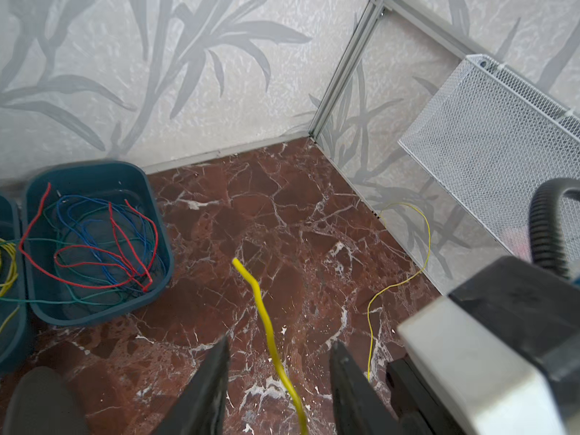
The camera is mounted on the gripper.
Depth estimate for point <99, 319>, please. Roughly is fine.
The camera sees point <99, 319> at a depth of 31 cm.
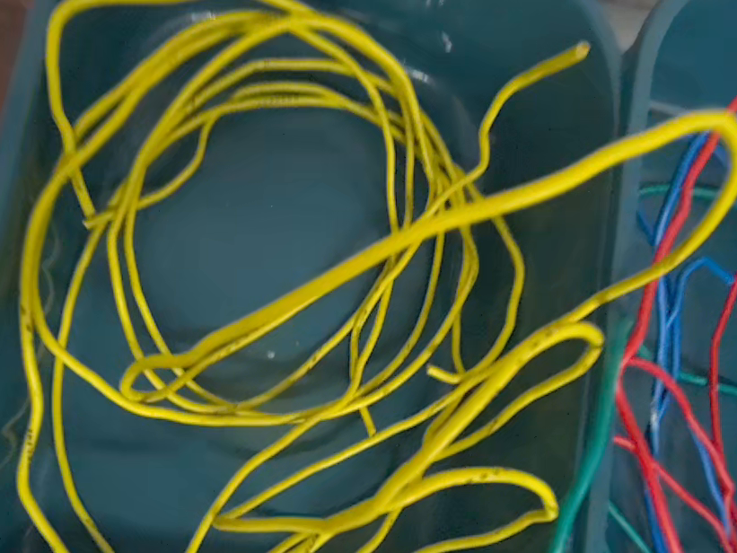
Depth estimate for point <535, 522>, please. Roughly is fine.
The camera sees point <535, 522> at a depth of 17 cm.
